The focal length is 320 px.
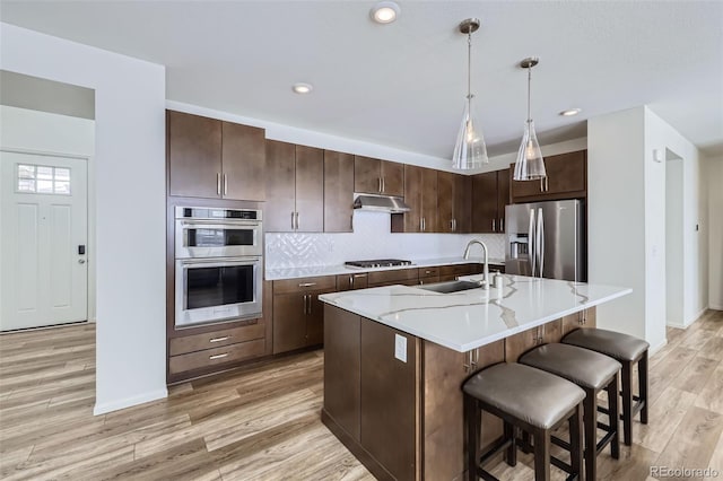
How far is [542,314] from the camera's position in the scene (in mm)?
1595

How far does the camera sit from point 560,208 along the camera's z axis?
366 centimetres

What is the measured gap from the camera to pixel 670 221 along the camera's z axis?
433 centimetres

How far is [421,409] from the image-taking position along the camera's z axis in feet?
4.78

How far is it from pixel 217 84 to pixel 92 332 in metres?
3.54

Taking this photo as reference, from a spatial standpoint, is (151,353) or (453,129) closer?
(151,353)

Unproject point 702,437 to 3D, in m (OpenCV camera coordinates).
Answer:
(2.14, 1.24, 2.02)

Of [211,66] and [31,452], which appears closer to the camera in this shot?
[31,452]

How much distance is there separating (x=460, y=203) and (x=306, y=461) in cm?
432

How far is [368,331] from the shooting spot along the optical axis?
1.74 m

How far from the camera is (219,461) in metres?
1.83

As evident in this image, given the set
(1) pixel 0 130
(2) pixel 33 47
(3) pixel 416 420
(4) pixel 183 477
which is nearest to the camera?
(3) pixel 416 420

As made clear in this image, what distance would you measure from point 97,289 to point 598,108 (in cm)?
472

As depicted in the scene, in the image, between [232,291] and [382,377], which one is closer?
[382,377]

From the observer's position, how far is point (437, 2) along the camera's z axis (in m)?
1.75

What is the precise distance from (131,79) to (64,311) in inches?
143

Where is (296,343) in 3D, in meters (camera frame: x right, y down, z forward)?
(-0.68, 1.08, 3.34)

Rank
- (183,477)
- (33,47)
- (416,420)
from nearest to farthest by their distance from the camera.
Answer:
(416,420) → (183,477) → (33,47)

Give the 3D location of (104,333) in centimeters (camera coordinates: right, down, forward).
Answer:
(-184, 67, 229)

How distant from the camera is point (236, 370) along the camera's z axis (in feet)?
9.94

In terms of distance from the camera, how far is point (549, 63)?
2.38 metres

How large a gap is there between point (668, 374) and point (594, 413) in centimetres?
212

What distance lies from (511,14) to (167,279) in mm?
3017
